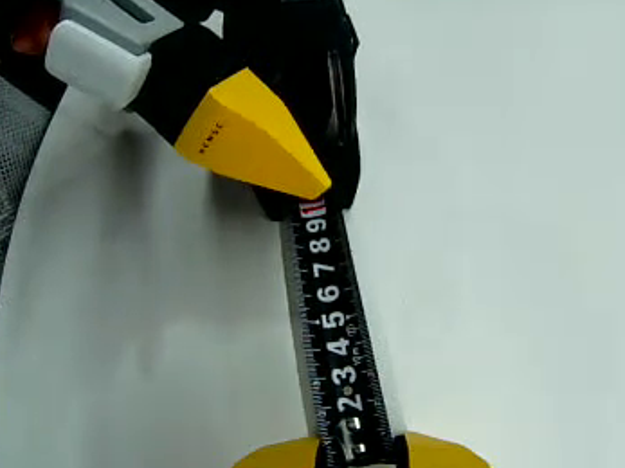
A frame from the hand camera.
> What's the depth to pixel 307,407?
5.1 inches
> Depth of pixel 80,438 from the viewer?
5.2 inches
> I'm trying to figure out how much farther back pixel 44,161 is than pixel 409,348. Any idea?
2.9 inches
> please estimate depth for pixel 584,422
4.5 inches
